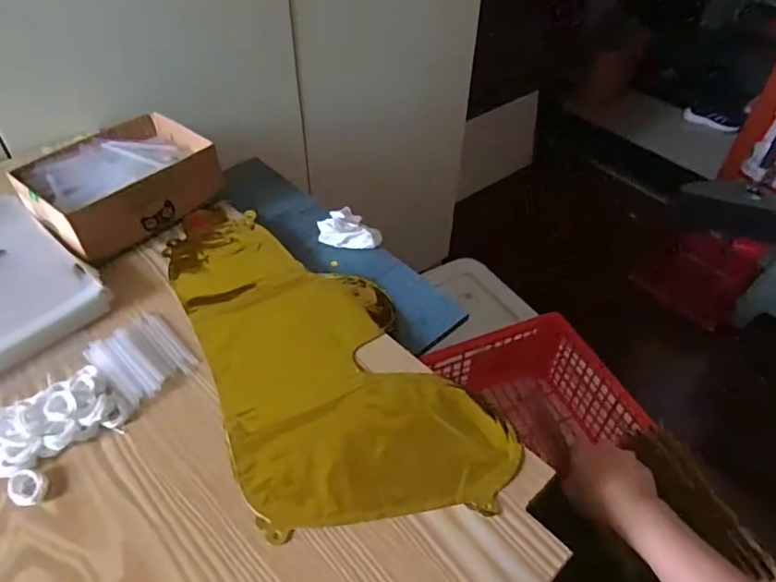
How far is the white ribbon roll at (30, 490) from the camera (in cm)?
41.0
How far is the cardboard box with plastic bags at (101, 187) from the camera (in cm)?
63.7
